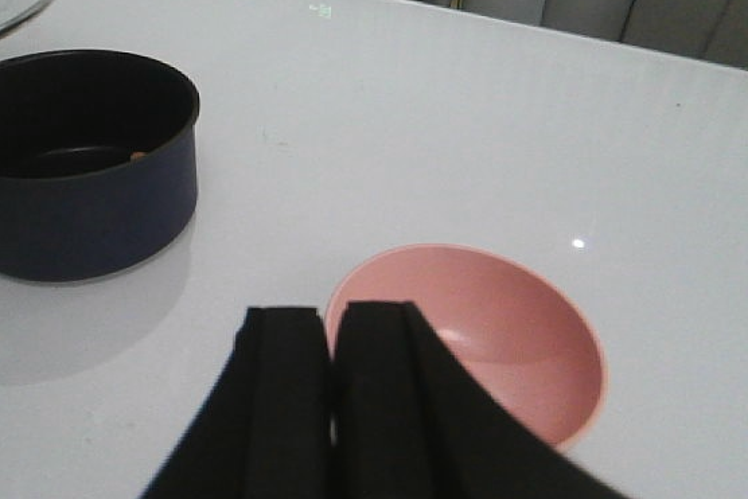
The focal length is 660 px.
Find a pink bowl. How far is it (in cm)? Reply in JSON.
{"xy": [510, 327], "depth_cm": 36.9}
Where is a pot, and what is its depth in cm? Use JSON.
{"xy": [58, 152], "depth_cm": 52.5}
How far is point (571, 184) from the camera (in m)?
0.54
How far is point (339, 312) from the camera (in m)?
0.35
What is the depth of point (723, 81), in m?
0.72
